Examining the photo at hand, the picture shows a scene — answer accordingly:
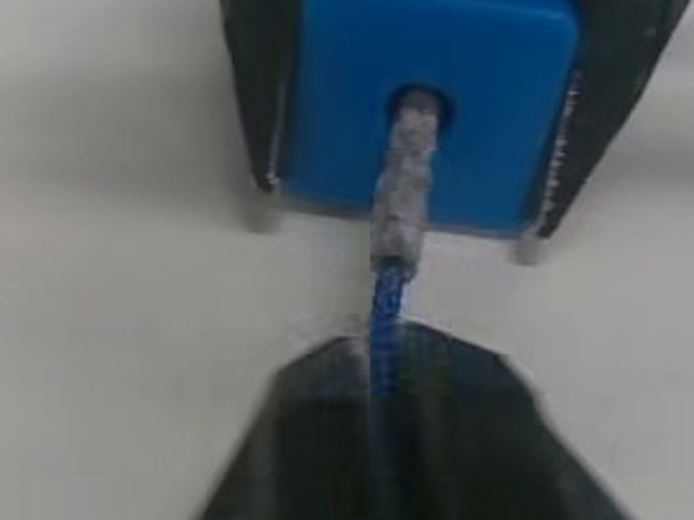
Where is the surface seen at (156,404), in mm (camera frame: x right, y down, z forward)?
(-20, 15, 102)

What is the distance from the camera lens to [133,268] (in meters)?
0.115

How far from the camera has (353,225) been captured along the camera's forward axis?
4.85 inches

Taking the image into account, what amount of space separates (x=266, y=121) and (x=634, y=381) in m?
0.049

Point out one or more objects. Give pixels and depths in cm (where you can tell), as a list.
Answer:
- small blue plastic cube block (435,57): 10.9 cm
- thin dark blue lace (404,205)

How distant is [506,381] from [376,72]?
41 millimetres

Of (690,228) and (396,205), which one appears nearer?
(396,205)

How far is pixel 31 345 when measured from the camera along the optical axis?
0.106 metres

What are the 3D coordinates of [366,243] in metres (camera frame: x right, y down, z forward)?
(0.002, -0.002, 0.121)

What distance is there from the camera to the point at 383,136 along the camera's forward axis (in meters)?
0.114

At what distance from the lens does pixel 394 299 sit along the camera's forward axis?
9.8cm

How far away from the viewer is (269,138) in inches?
4.49

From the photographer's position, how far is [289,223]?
0.402 ft

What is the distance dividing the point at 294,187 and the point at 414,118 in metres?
0.018

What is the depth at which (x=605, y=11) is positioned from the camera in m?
0.108

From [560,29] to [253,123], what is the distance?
3.5 centimetres
